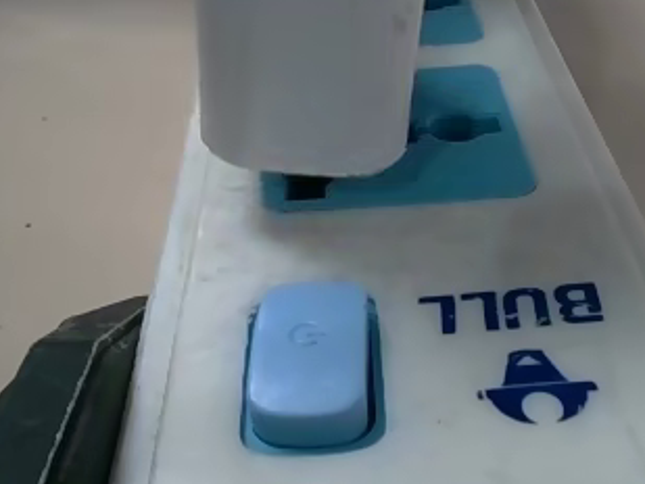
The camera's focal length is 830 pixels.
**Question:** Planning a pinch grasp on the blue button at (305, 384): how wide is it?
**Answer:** Around 1.0 cm

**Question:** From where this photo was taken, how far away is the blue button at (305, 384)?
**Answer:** Around 6.7 cm

